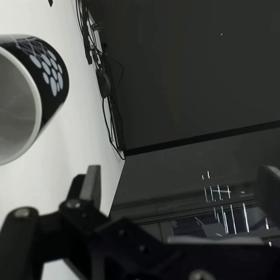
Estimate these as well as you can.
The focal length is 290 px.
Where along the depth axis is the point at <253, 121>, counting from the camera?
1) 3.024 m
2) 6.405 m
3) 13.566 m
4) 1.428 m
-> 4
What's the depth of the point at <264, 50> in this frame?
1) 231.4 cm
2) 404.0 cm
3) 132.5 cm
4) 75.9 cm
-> 3
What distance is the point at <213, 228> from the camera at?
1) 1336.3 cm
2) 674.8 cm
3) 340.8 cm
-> 3
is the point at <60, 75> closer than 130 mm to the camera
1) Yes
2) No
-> 2
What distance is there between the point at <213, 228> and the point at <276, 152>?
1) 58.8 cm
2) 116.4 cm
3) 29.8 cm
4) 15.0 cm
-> 2
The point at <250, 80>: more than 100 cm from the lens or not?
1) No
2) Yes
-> 2
